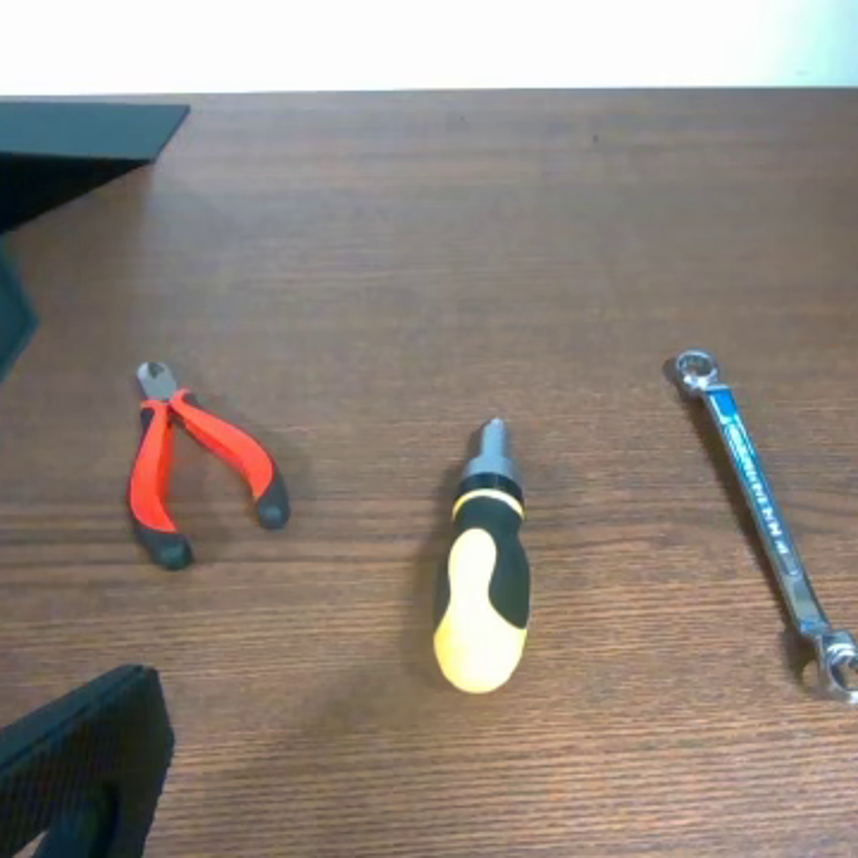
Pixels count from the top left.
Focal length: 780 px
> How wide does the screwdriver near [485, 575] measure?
2.4 centimeters
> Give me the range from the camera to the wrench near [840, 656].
24.5 centimeters
